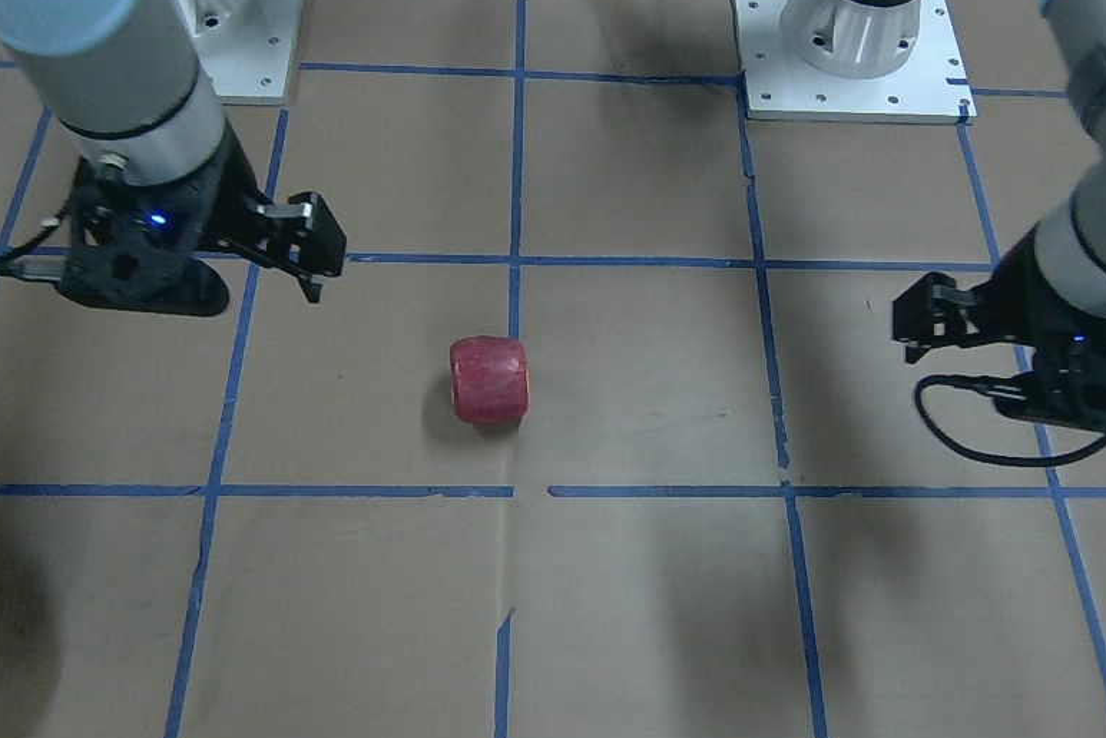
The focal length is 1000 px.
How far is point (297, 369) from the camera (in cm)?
90.4
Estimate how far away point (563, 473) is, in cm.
86.5
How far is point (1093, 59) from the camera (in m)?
0.472
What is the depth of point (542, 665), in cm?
78.0
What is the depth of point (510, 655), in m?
0.786
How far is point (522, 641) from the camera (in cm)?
79.1
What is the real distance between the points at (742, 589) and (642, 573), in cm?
8.3
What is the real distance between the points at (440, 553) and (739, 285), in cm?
38.0
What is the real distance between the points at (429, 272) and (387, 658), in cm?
36.1
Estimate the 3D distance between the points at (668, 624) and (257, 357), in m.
0.438
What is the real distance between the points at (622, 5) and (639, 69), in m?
0.098
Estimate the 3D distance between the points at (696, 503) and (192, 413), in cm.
44.6
